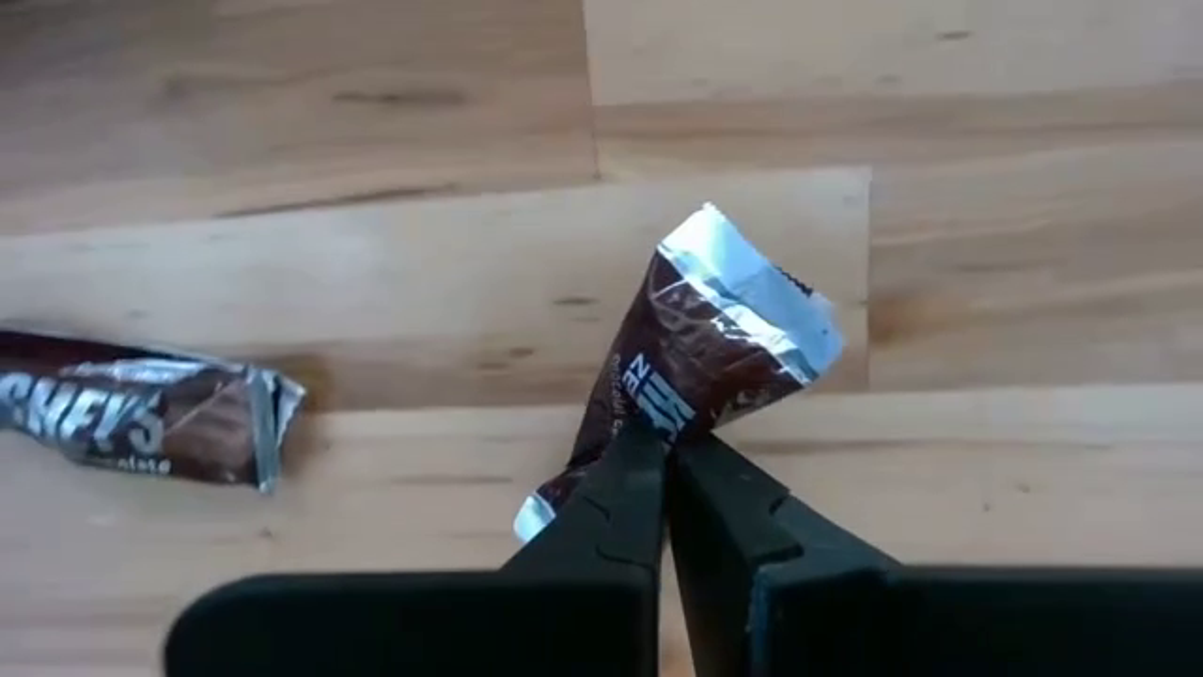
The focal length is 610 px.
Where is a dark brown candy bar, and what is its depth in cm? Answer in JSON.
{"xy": [153, 412], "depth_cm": 12.6}
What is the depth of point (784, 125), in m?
0.110
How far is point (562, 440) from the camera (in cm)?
13.1
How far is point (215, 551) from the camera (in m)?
0.149
